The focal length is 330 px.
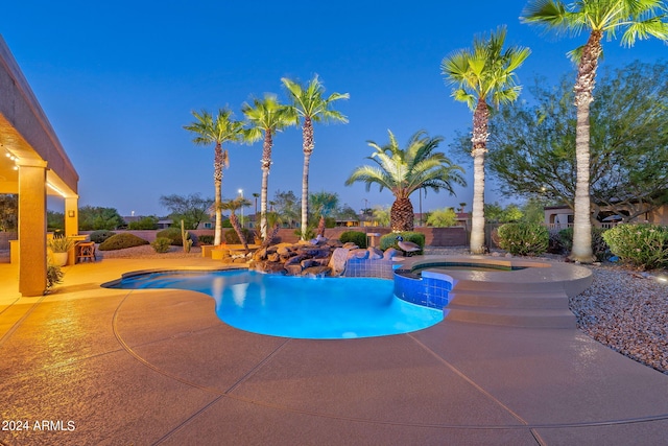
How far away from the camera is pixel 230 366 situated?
3164 millimetres

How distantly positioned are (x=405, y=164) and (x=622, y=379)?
13680 millimetres

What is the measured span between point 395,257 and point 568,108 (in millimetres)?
13453

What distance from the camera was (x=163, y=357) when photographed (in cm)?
338

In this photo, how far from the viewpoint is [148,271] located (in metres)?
10.4

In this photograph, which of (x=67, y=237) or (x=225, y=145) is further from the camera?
(x=225, y=145)

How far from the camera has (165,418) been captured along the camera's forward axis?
7.57ft

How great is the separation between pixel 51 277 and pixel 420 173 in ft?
46.0

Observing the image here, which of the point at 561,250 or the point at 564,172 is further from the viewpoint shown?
the point at 564,172

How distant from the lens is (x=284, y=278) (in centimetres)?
1053

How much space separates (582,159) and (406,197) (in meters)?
7.68

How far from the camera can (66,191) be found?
13180mm

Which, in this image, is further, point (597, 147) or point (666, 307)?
point (597, 147)

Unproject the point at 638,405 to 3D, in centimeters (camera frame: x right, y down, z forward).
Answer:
(232, 139, 249)

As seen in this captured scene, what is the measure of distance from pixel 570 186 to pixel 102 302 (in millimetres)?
20946

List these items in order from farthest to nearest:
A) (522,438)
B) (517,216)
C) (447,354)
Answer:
(517,216) > (447,354) > (522,438)

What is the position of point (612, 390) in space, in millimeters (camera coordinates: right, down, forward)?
(2332, 1400, 2732)

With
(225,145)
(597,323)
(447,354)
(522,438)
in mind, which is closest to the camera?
(522,438)

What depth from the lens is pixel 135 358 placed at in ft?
11.0

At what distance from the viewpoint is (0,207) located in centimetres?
2128

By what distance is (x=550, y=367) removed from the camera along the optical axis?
10.5ft

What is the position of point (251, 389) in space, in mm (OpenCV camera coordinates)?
(-694, 1388, 2725)

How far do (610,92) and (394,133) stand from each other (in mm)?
10068
